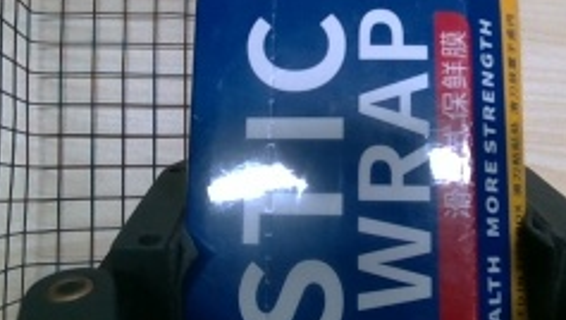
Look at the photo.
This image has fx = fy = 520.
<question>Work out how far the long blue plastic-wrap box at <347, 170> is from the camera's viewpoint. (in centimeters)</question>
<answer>7.3 centimeters.</answer>
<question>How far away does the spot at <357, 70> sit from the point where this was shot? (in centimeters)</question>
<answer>7.5 centimeters.</answer>
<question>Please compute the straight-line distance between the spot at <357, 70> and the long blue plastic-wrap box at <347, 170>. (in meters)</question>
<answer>0.015 meters.</answer>
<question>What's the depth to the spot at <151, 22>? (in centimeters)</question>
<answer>22.7 centimeters.</answer>
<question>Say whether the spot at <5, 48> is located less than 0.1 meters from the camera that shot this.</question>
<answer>Nope.</answer>
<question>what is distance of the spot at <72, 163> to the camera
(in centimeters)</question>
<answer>22.0 centimeters.</answer>
